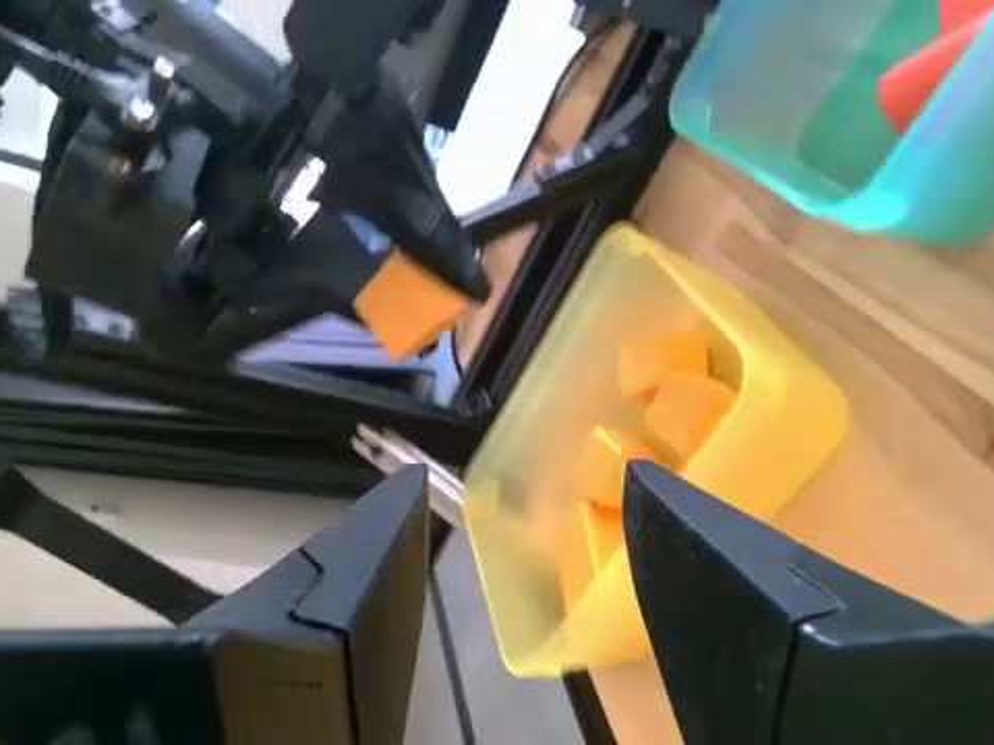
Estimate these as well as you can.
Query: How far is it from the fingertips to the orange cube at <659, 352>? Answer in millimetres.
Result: 233 mm
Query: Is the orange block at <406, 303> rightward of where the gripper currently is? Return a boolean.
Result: False
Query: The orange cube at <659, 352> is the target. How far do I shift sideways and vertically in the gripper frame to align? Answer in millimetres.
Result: Right: 82 mm, down: 49 mm
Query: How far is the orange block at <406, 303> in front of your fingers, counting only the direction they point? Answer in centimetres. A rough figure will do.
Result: 14 cm
